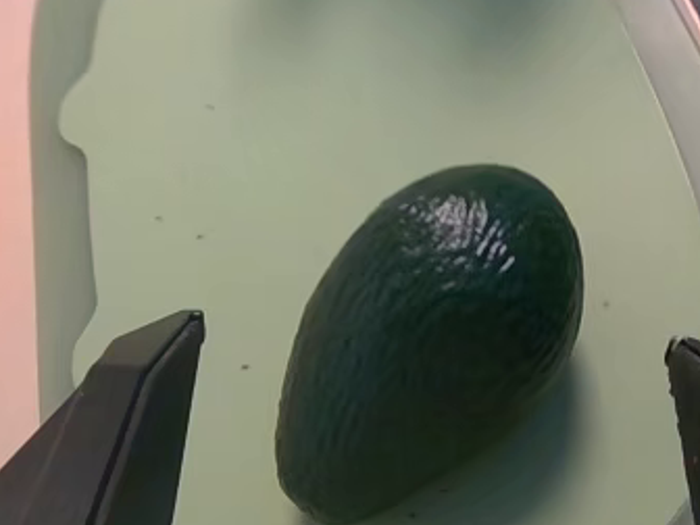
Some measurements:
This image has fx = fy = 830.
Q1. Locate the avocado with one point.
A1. [432, 336]

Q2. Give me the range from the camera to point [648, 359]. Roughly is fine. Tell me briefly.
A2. Somewhere near 8 in.

